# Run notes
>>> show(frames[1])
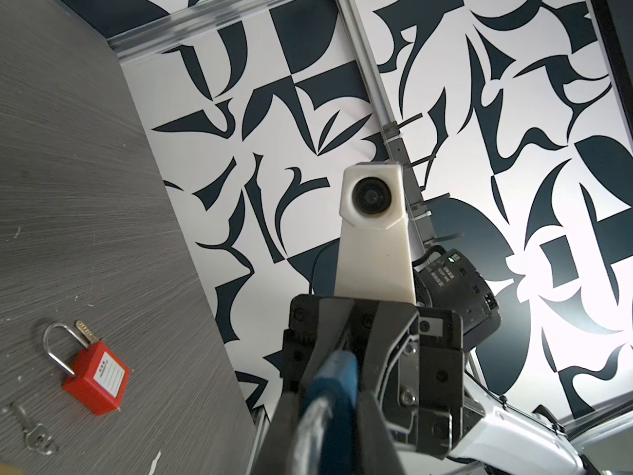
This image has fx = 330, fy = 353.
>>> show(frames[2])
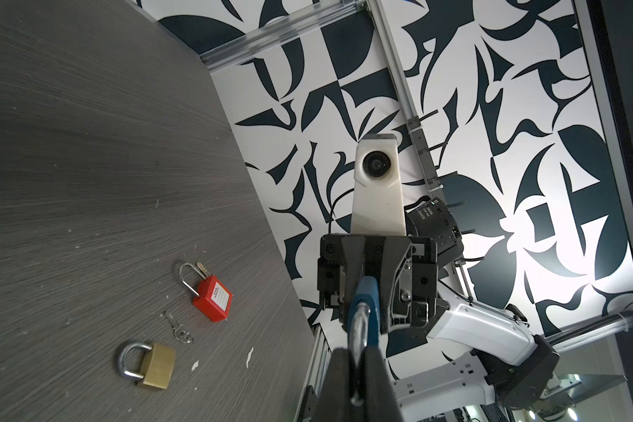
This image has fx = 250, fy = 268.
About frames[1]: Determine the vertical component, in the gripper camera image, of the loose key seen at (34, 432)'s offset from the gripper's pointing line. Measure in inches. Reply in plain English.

Looks like 5.5 inches down.

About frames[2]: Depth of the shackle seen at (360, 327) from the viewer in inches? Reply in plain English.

Estimated at 3.7 inches.

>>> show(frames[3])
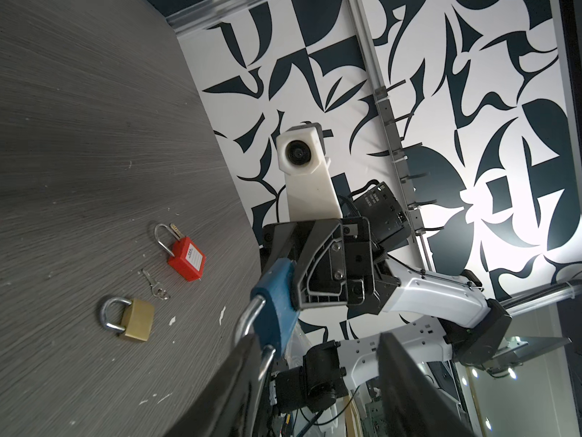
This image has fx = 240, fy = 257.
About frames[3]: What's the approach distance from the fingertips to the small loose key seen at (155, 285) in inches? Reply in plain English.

6.4 inches.

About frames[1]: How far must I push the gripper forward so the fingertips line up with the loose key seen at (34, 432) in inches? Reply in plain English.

About 3.5 inches along the axis.

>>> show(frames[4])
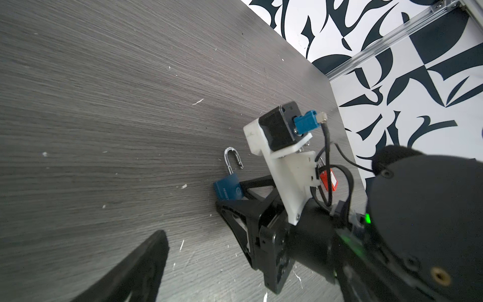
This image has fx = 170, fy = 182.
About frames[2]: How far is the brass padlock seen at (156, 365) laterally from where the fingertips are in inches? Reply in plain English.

Estimate: 7.4 inches to the left.

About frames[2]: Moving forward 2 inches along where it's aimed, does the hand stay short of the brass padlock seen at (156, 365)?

yes

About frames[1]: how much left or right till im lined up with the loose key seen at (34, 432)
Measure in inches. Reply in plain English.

About 8.1 inches to the left.

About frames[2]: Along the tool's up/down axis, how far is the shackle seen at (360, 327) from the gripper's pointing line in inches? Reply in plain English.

Nudge it 0.4 inches up.

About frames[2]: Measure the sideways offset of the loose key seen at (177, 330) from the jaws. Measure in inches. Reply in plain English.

Just about 7.8 inches to the left.

